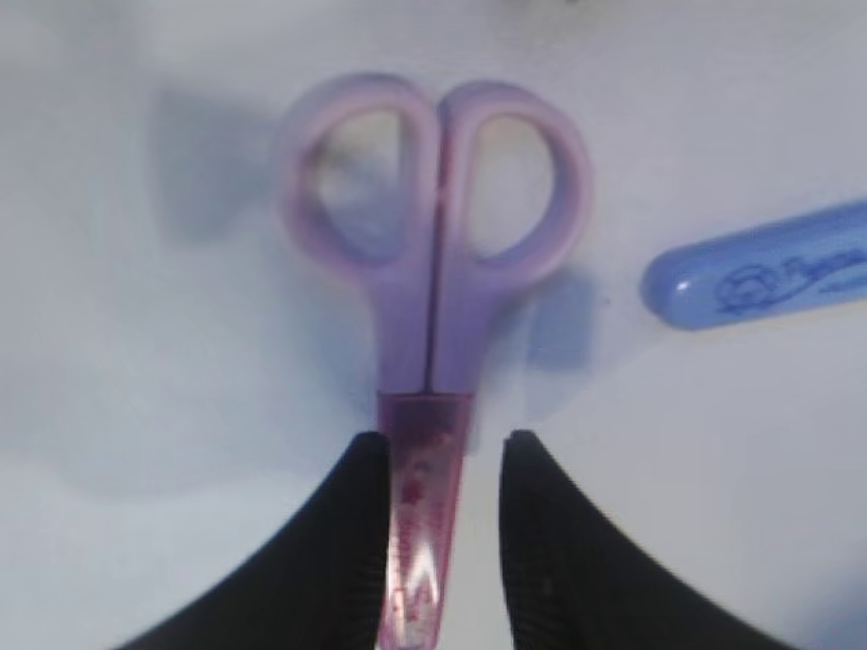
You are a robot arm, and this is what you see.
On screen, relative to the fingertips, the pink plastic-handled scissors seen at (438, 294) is higher.
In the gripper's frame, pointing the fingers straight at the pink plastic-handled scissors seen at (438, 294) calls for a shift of 0.1 in to the left and 1.3 in up.
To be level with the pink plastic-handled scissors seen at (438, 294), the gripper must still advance 0.6 in.
